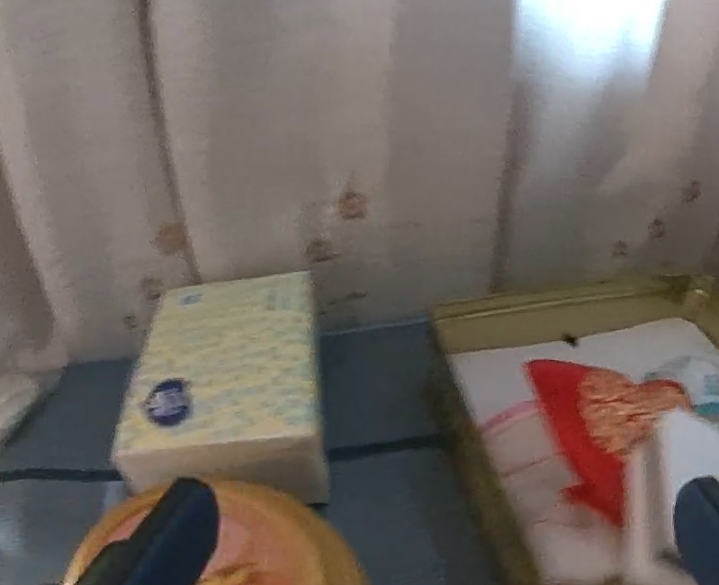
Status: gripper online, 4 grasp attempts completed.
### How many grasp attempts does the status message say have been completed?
The status message says 4 grasp attempts have been completed.

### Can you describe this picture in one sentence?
A pale yellow patterned box sits on a dark surface in front of light curtains, with a round orange-rimmed object in front of it and an open gold-coloured box holding red and white items to the right.

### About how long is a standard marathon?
About 42 kilometres

### Camera-to-tissue box located at column 227, row 386 range?
21.8 cm.

### The spot at pixel column 31, row 101 and the spot at pixel column 250, row 229: which of them is farther from the lens?
The spot at pixel column 250, row 229.

### What's the distance to the spot at pixel column 257, row 103 from the camera position?
25.0 cm.

### Determine the distance from the tissue box located at column 227, row 386 to the spot at pixel column 250, row 229.
10.0 cm.

